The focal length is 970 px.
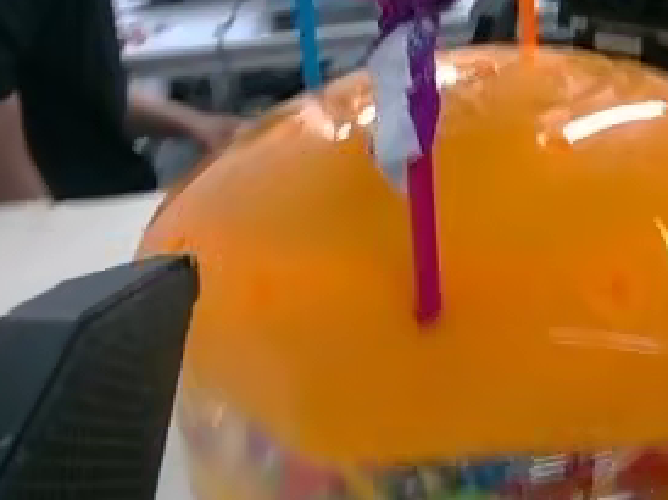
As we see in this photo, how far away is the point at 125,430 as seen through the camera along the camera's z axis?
0.278 ft

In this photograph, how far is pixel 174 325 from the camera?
0.10m

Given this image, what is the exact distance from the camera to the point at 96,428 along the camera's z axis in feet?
0.26

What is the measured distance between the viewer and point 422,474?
0.475 feet

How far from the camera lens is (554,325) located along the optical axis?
140mm

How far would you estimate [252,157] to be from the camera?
6.98 inches

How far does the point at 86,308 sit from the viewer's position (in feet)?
0.27

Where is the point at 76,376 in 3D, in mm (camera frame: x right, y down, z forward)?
(-19, 9, 75)

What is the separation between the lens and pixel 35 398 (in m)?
0.07

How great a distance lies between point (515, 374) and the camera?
5.52 inches
